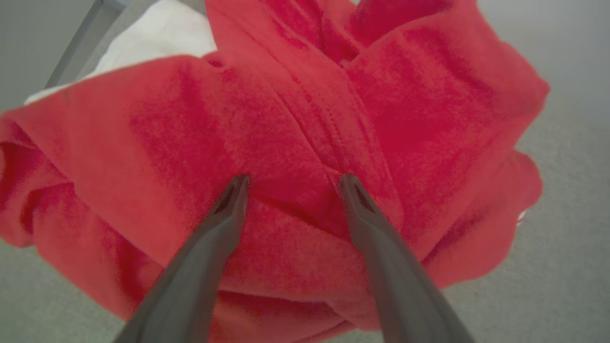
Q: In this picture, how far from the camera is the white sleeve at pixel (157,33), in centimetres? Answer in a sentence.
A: I'd estimate 14.6 cm.
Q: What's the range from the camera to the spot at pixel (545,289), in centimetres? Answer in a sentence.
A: I'd say 13.7 cm.
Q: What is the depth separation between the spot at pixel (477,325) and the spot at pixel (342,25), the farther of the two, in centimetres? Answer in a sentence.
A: My estimate is 3.2 cm.
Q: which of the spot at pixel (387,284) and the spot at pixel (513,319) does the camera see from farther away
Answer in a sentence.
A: The spot at pixel (513,319) lies farther out.
